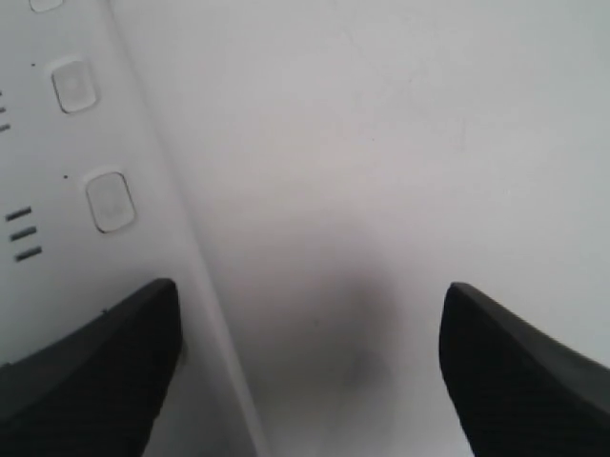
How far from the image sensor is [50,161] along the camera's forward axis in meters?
0.14

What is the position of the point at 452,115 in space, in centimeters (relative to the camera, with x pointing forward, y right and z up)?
(16.7, 5.2, 3.3)

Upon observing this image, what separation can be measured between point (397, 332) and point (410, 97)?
8.2cm

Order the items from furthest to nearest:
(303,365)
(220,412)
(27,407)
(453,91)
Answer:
(453,91) > (303,365) > (220,412) > (27,407)

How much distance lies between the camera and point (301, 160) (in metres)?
0.16

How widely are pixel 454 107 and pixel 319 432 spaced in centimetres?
11.6

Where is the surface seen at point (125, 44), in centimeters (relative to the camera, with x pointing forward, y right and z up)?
(17.2, -6.5, 5.9)

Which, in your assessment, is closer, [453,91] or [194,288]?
[194,288]

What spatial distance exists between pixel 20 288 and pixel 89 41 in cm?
7.6

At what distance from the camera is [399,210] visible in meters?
0.16

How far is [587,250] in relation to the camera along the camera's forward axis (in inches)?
6.03

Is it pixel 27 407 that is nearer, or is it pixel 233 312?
pixel 27 407

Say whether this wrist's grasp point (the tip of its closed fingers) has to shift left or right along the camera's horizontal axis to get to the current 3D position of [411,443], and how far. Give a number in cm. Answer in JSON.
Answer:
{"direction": "right", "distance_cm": 2.9}

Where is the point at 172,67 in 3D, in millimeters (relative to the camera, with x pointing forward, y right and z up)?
(170, -47, 51)

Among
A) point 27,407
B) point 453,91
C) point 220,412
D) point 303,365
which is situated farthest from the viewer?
point 453,91

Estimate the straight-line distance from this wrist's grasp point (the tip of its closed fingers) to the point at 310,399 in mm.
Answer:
30

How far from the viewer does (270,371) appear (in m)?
0.14

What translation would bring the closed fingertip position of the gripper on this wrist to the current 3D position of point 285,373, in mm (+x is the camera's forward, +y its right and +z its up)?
(21, -7, -16)

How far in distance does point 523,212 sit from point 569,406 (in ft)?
0.33

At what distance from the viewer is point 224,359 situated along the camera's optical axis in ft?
0.41

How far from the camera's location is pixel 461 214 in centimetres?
15.6

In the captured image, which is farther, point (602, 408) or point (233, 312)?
point (233, 312)

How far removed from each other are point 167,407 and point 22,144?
84 mm

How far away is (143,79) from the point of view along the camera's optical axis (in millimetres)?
168

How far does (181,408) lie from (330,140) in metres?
0.10

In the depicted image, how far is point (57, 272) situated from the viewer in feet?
0.41

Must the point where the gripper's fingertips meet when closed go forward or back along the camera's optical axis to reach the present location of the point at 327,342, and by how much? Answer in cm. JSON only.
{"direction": "forward", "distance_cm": 2.4}
